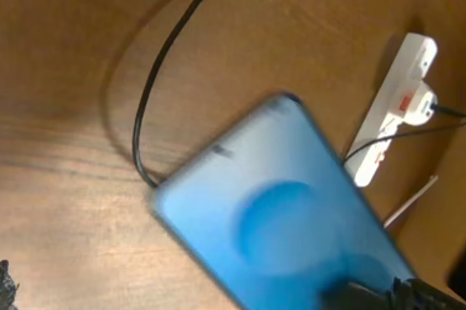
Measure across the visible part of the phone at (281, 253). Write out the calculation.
Real span: about 7.2 cm
Opposite edges: (233, 297), (355, 186)
Apparent span = sqrt((355 - 233)^2 + (297 - 186)^2) = 165 px
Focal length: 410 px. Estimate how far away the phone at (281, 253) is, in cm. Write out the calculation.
Depth = focal length * real span / apparent span = 410 * 7.2 / 165 = 17.9 cm
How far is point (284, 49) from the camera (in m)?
0.366
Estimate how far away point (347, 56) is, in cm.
43.9
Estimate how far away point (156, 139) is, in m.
0.314
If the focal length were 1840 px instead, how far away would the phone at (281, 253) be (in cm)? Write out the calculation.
Depth = focal length * real span / apparent span = 1840 * 7.2 / 165 = 80.3 cm
